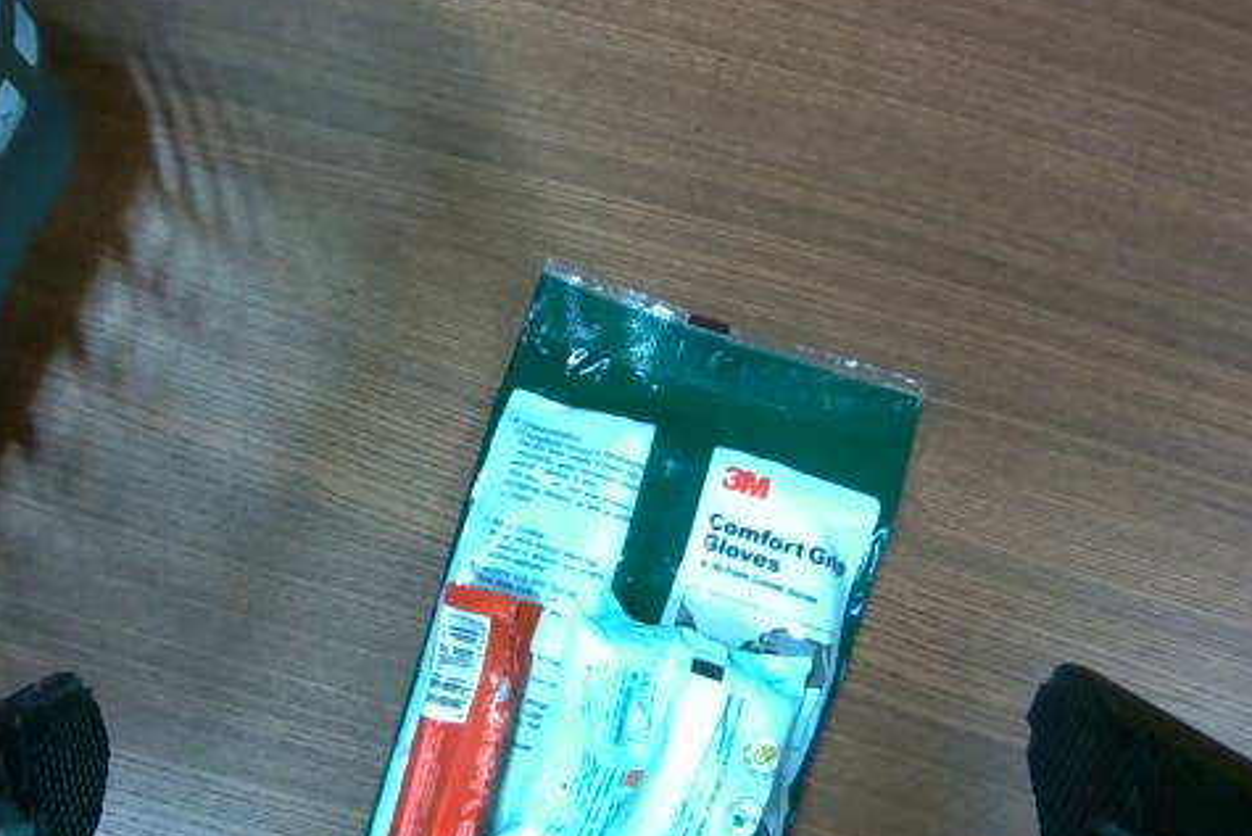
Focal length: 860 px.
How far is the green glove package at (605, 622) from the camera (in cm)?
28.6
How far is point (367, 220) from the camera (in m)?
0.313
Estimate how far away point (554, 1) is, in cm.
33.1
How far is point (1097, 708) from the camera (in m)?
0.081
